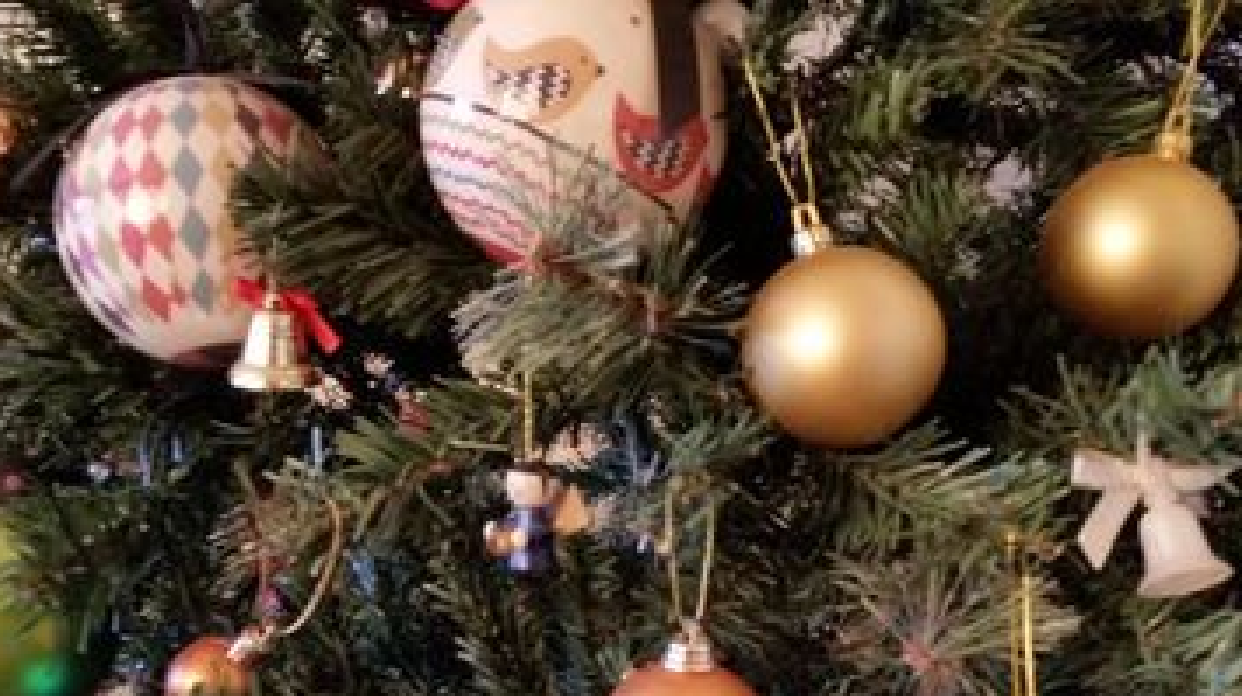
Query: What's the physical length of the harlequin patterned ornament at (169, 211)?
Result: Maybe 3.3 inches.
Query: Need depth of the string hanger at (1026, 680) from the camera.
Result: Its depth is about 29.0 inches.
